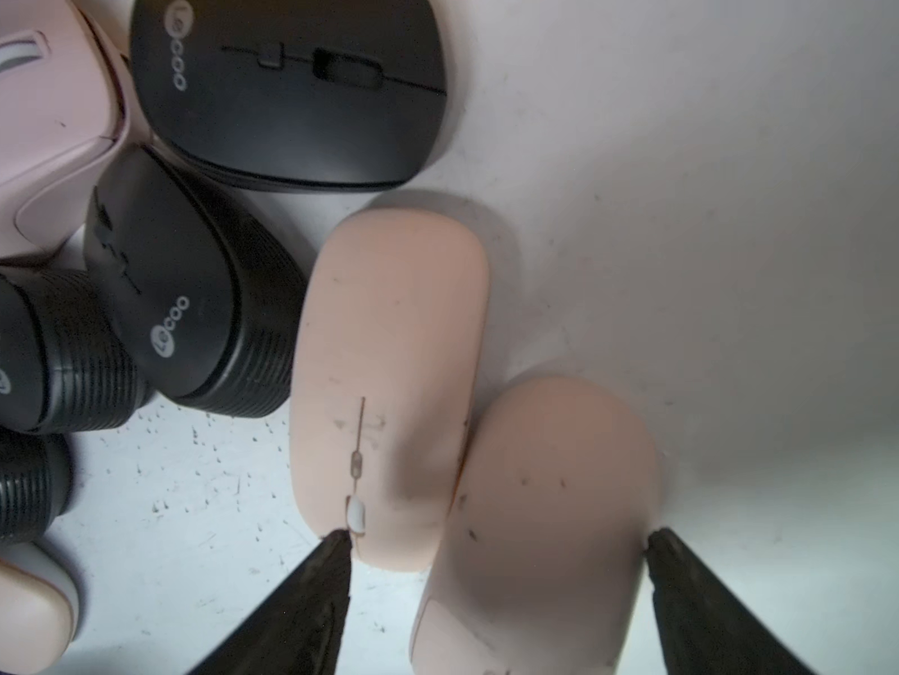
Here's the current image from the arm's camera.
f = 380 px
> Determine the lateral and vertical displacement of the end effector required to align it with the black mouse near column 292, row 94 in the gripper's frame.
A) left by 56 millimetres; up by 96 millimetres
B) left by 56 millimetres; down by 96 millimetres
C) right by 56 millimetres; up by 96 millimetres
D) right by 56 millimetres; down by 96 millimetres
A) left by 56 millimetres; up by 96 millimetres
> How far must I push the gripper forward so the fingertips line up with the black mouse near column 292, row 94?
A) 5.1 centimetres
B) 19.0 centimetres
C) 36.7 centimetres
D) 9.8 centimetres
A) 5.1 centimetres
